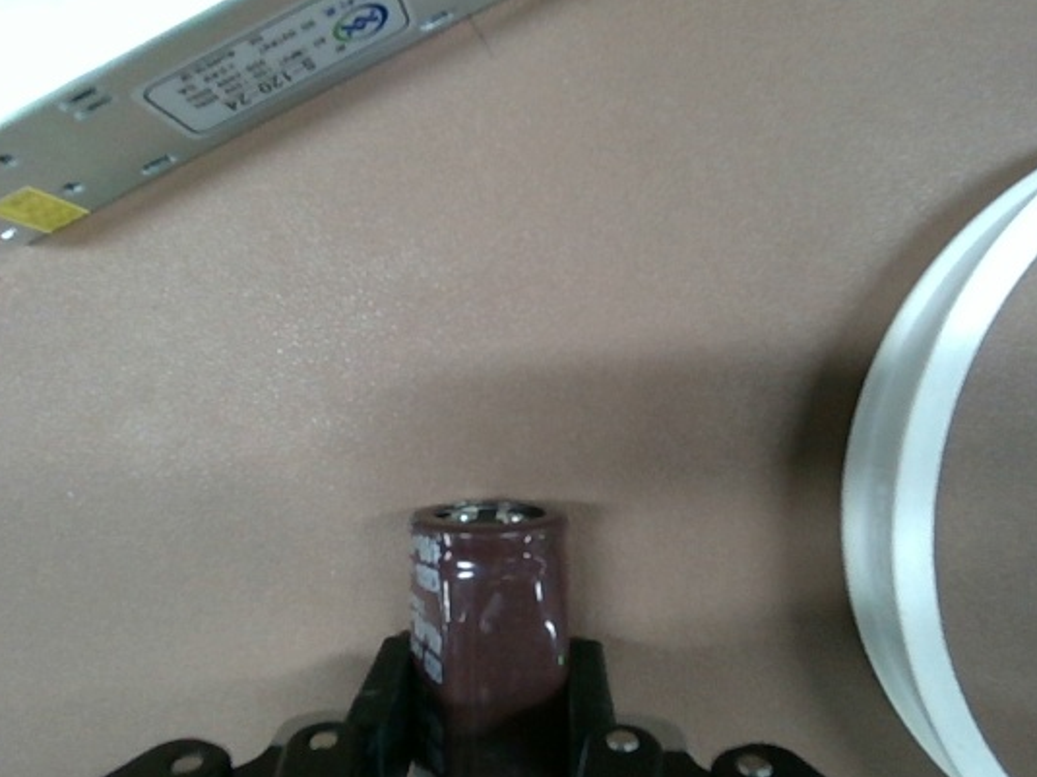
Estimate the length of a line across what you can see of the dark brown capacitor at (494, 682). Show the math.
True size ≈ 2.7 cm
Opposite edges: (421, 682), (565, 682)
Size in pixels = 565 - 421 = 144 px
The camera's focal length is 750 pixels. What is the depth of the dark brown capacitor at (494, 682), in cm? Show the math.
Distance = focal length * true size / size in pixels = 750 * 2.7 / 144 = 14.1 cm
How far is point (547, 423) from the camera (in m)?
0.157
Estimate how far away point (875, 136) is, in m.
0.152
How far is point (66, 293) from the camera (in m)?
0.157
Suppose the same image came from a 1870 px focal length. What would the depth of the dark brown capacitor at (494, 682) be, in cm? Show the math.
Distance = focal length * true size / size in pixels = 1870 * 2.7 / 144 = 35.1 cm
